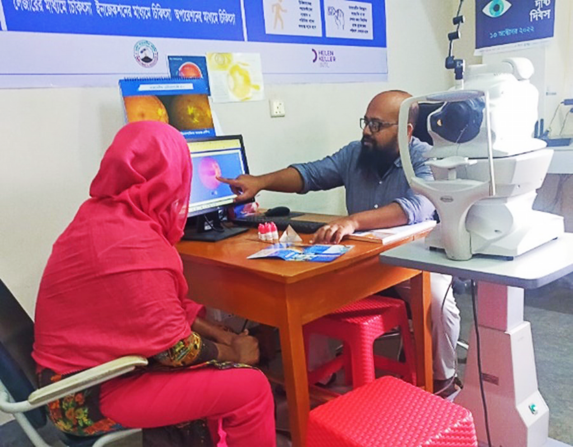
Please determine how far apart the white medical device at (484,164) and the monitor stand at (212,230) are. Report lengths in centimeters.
96.8 cm
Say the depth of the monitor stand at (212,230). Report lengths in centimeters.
258.8 cm
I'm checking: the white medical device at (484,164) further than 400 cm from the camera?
No
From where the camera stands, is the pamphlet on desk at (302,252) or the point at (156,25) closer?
The pamphlet on desk at (302,252)
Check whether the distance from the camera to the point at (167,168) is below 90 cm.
No
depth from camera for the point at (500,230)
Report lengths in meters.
2.046 m
